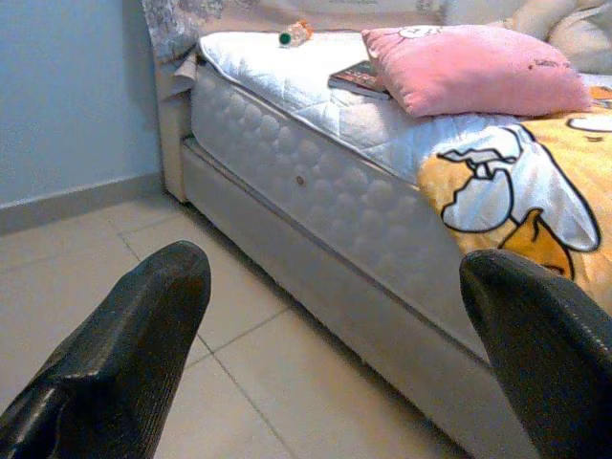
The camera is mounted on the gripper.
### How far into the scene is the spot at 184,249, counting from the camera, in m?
Around 0.09 meters.

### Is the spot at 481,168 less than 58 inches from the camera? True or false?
True

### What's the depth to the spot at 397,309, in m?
Its depth is about 0.77 meters.

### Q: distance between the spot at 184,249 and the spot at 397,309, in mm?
That's roughly 727 millimeters.

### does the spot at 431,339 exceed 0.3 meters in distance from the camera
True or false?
True

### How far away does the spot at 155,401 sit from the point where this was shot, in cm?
Maybe 7 centimeters.

